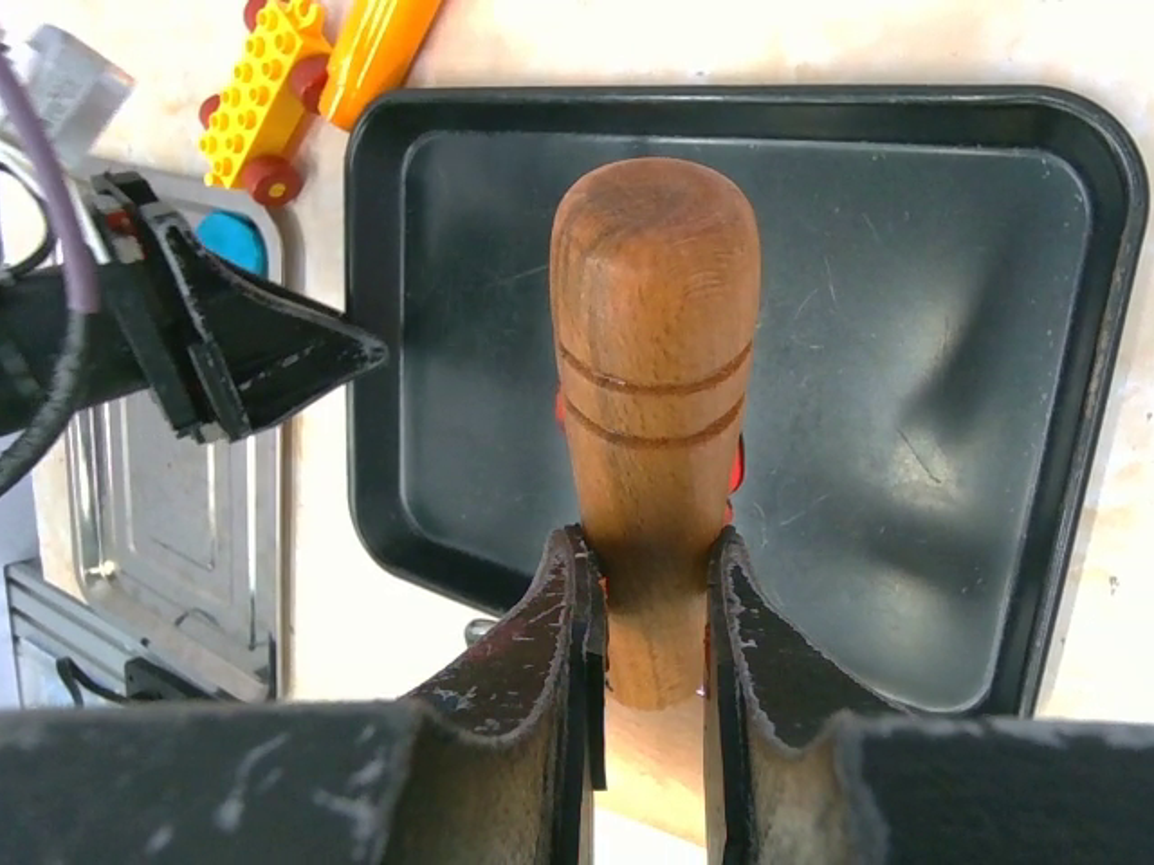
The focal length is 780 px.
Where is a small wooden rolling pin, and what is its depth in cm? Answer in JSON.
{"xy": [657, 244], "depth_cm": 9.1}
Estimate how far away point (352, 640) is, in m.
0.479
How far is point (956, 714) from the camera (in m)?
0.297
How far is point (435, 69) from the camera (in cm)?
37.0
